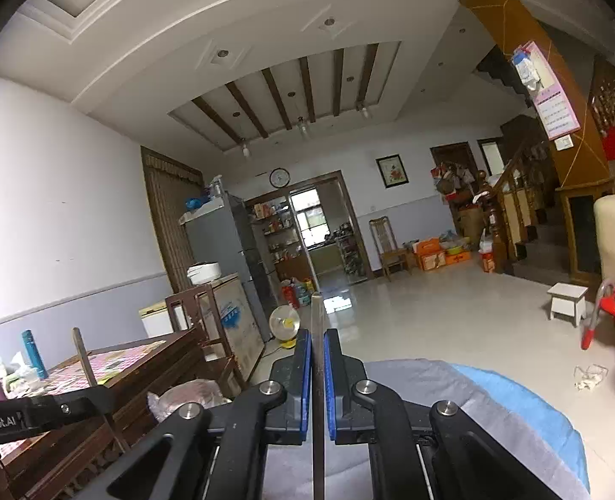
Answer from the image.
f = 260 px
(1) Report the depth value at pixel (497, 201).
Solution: 7.5 ft
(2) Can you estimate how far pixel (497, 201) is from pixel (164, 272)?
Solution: 11.6 ft
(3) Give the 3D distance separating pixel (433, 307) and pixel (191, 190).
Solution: 10.9 ft
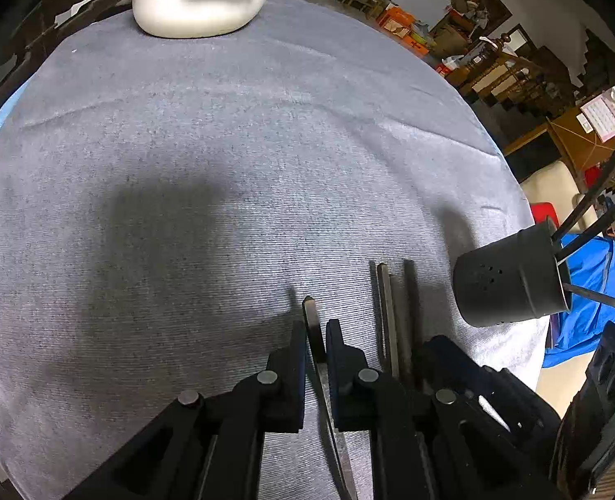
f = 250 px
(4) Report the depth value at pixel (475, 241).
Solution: 0.8 ft
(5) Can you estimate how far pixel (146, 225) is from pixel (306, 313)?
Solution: 0.3 ft
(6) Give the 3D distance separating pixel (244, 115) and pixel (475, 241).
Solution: 0.9 ft
